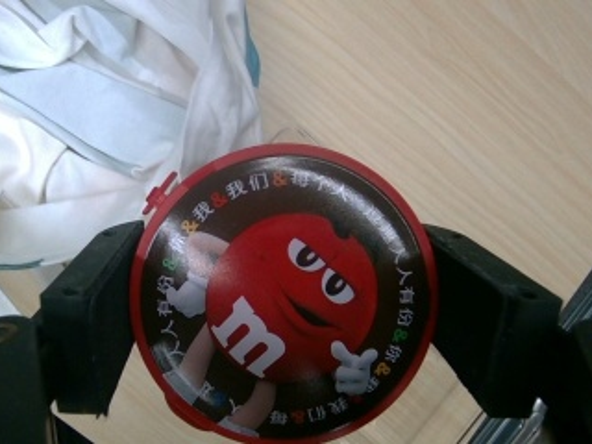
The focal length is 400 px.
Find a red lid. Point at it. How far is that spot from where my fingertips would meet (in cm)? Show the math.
Where the fingertips would meet: pixel (271, 252), depth ≈ 11.2 cm
Red lid: pixel (285, 274), depth ≈ 6.8 cm
Forward = object depth − fingertip depth = 6.8 − 11.2 = -4.4 cm
Right of the fingertips ≈ -0.1 cm
Down from the fingertips ≈ 0.1 cm
Total distance = √(forward² + right² + down²) = √((-4.4)² + (-0.1)² + 0.1²) = 4.4 cm
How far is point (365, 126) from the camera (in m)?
0.33
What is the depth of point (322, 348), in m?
0.07
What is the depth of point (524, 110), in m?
0.34
